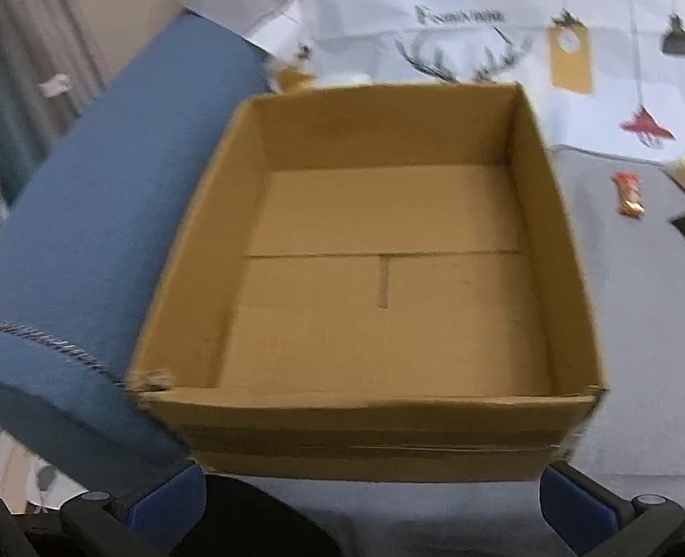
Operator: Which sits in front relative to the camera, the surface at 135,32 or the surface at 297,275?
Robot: the surface at 297,275
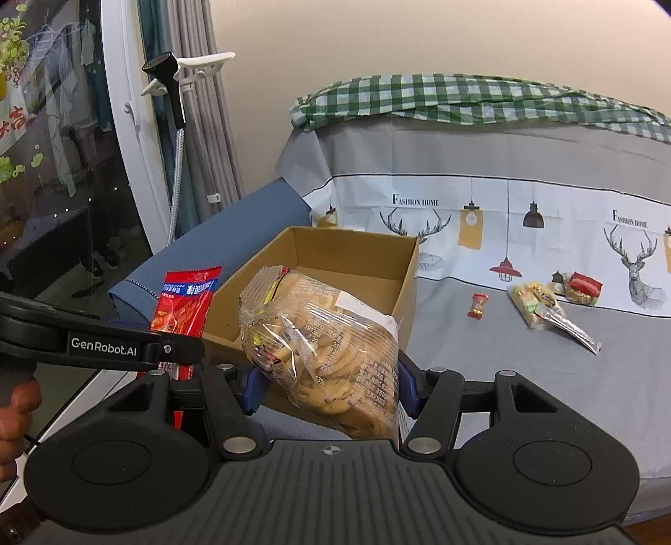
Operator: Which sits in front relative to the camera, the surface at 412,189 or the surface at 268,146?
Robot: the surface at 412,189
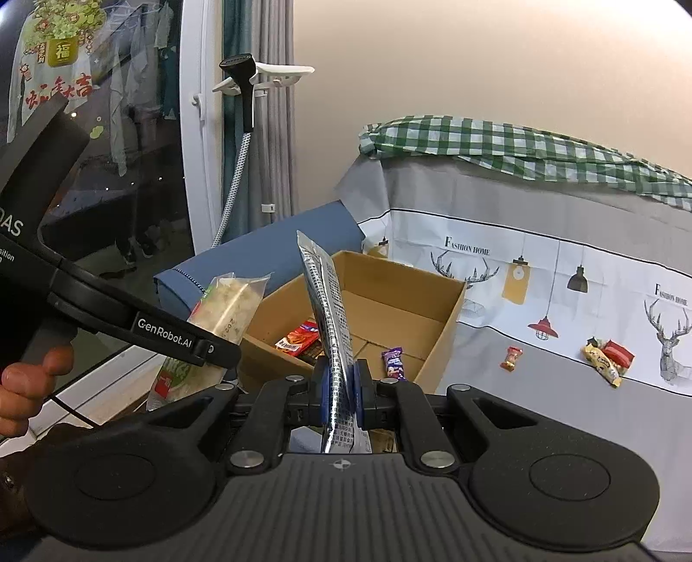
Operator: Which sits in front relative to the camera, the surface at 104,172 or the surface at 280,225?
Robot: the surface at 280,225
